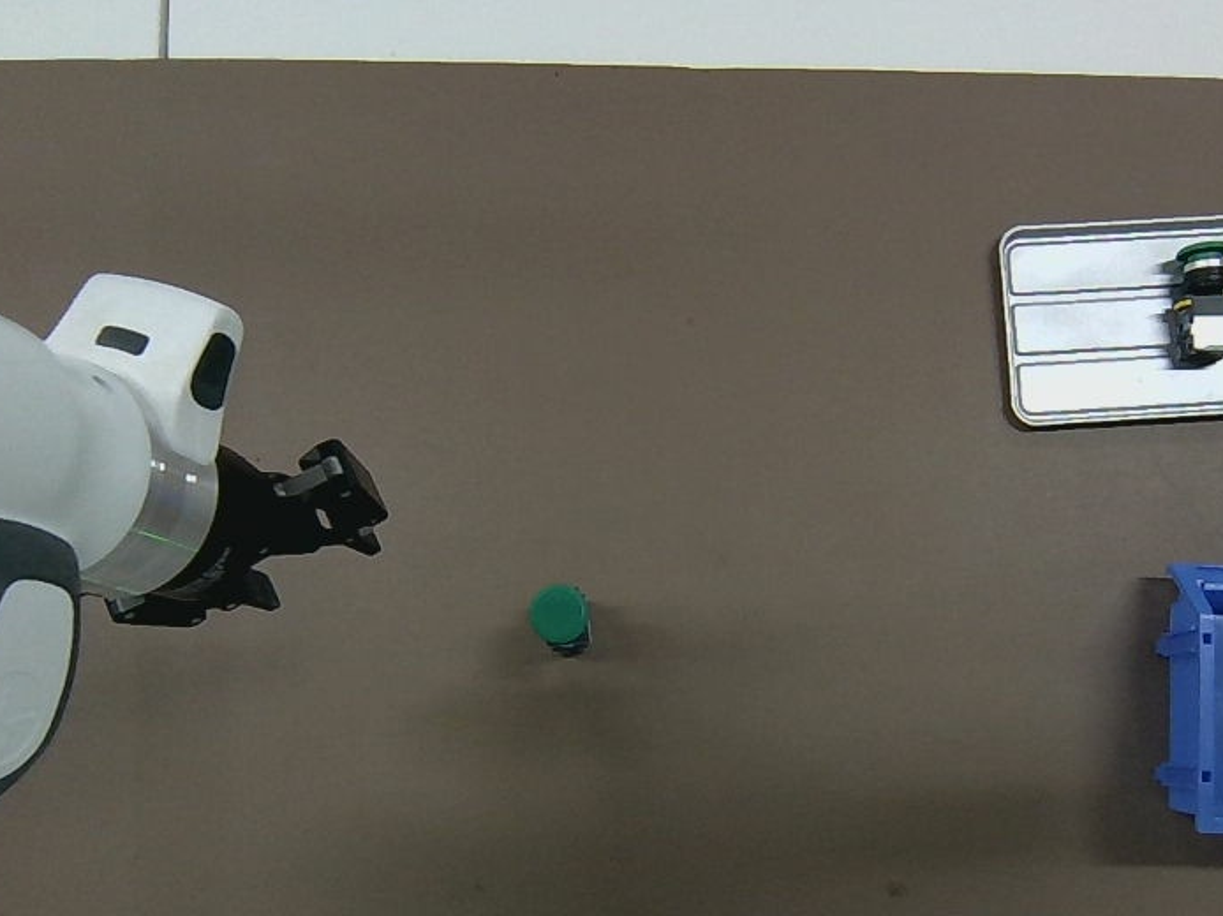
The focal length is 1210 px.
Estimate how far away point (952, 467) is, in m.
0.863
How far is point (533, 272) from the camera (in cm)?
87.7
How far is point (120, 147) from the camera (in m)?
0.880
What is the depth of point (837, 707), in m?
0.846
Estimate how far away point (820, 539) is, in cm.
85.4
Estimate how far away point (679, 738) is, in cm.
84.3
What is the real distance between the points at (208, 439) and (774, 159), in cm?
54.5
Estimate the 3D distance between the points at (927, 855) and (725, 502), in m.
0.286
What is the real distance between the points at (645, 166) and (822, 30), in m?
0.166
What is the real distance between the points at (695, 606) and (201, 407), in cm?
43.3
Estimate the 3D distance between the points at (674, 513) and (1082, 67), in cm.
44.9
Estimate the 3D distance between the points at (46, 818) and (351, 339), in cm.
39.8
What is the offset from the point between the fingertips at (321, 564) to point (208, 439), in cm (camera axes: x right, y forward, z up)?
1.3, -19.4, 4.1
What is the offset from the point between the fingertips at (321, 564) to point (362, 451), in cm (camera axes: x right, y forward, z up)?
-2.6, 18.6, 8.9
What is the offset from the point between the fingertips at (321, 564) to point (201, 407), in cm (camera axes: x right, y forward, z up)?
1.5, -20.6, 5.2
